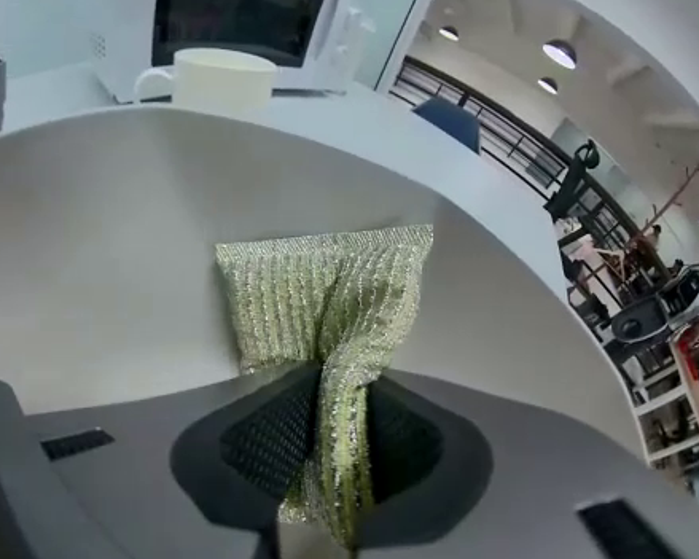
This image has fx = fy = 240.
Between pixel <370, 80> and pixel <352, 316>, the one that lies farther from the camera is pixel <370, 80>.
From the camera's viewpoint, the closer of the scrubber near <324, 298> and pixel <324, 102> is the scrubber near <324, 298>.
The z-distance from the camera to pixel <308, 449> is 9.2 cm.
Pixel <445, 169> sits 40.9 cm from the camera.
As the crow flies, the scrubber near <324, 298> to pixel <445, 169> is 41.2 cm.
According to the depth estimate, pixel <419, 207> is 11.1 cm from the camera.
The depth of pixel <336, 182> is 10.6 cm.
